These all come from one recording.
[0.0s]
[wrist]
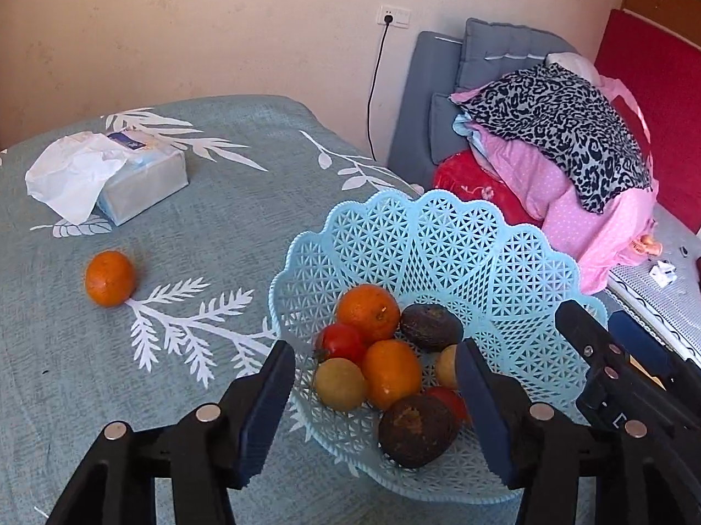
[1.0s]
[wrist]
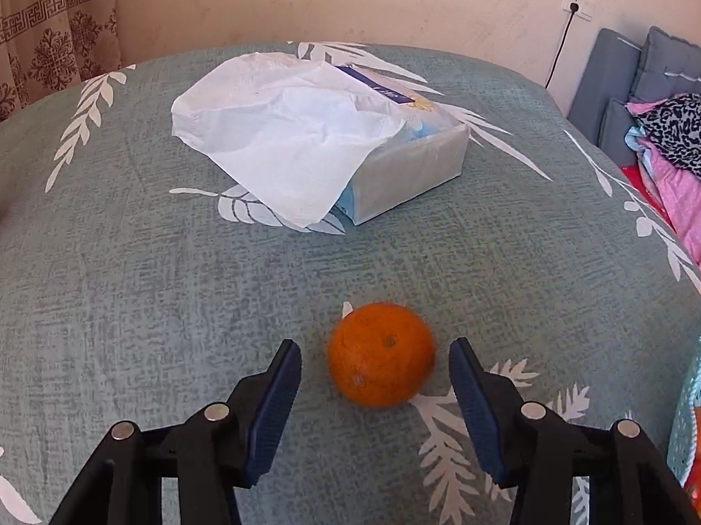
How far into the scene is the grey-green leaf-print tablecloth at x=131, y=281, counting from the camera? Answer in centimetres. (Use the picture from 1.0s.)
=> The grey-green leaf-print tablecloth at x=131, y=281 is at a depth of 13.8 centimeters.
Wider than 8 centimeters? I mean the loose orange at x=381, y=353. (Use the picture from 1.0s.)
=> no
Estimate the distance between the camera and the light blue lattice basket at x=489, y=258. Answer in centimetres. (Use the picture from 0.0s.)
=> The depth of the light blue lattice basket at x=489, y=258 is 26.2 centimeters.
